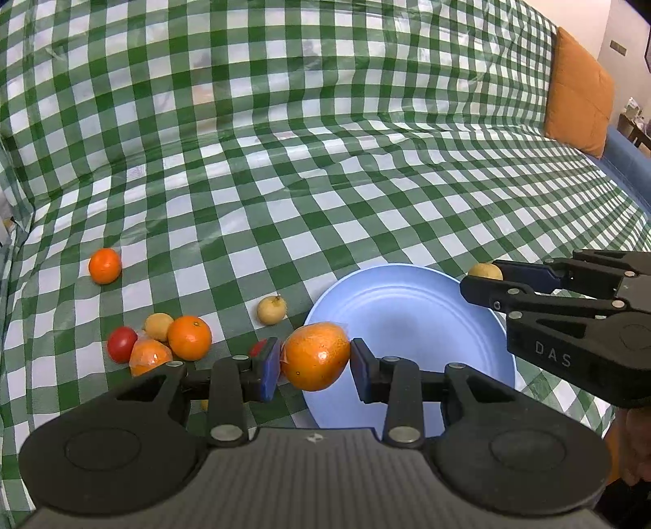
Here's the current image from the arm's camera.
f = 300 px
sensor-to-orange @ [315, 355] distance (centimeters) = 13.4
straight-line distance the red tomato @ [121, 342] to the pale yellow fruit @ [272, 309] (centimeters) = 14.1
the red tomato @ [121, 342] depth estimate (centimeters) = 21.7
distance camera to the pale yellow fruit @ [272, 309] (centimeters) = 26.2
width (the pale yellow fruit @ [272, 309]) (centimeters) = 2.6
